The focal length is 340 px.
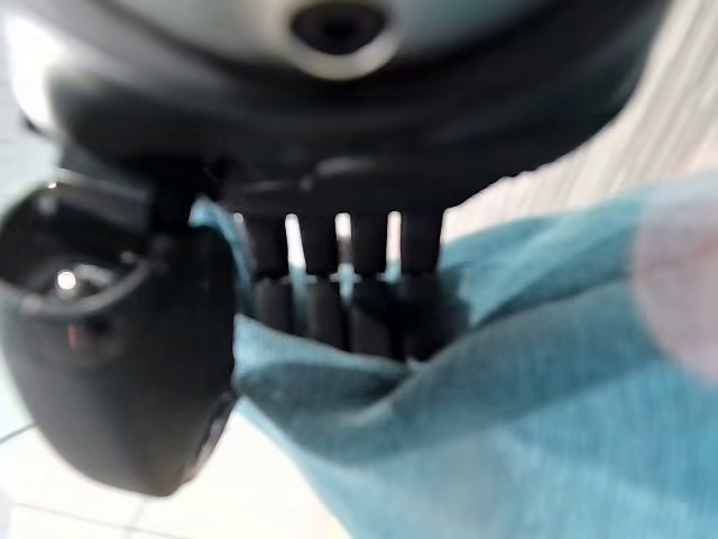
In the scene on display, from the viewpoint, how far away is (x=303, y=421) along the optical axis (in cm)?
9.8

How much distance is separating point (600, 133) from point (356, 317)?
85 millimetres

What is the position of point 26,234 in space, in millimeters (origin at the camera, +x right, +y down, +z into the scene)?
(-61, -9, 62)

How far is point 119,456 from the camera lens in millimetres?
75

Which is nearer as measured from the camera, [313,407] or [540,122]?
[540,122]

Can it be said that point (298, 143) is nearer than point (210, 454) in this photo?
Yes

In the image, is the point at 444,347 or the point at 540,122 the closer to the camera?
the point at 540,122

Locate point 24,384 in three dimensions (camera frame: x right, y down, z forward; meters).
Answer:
(-0.064, 0.020, 0.065)

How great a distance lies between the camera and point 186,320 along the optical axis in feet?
0.246

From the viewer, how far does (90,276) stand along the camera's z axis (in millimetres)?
65

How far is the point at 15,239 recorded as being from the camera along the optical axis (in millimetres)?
62

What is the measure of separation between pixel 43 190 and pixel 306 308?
0.082 m

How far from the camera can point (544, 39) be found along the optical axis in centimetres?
5.0

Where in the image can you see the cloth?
(527, 393)

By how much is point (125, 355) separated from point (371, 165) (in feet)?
0.204

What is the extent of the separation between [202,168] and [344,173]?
0.098 ft

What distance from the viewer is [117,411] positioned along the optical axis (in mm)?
70

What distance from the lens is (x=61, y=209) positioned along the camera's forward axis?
64 mm
